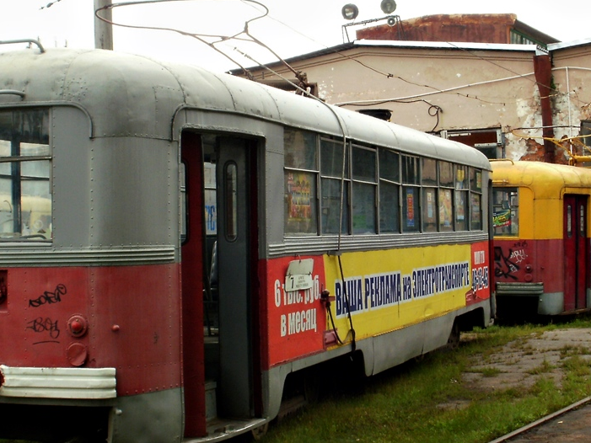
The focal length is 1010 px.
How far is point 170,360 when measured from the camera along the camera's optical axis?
645cm

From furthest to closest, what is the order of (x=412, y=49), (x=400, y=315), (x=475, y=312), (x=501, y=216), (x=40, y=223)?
(x=412, y=49), (x=501, y=216), (x=475, y=312), (x=400, y=315), (x=40, y=223)

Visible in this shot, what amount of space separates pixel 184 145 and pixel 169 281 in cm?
100

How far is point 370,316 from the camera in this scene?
946 cm

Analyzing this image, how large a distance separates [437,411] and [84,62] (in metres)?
4.61

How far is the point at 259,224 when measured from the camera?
742 cm

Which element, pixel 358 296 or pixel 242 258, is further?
pixel 358 296

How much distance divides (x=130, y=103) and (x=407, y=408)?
4290mm

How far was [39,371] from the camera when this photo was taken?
20.3 ft

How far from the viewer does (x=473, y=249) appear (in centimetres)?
1296

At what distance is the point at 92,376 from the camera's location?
6128 millimetres

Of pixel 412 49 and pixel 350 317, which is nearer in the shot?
pixel 350 317

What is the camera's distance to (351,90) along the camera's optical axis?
29.7 meters

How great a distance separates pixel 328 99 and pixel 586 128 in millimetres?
7482

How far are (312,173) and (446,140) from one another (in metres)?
4.29

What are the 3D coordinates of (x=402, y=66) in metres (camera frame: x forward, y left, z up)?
(28.87, -3.06, 4.43)

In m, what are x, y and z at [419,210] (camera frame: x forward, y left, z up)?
(10.85, -1.33, 0.12)

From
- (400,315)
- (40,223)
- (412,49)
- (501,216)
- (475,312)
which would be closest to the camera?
(40,223)

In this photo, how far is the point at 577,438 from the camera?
7.85 metres

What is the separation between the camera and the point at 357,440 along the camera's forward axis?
784 cm

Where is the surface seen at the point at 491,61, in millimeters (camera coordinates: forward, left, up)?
(27844, -5423, 4412)

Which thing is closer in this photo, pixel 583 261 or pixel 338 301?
pixel 338 301

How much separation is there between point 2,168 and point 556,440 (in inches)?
181
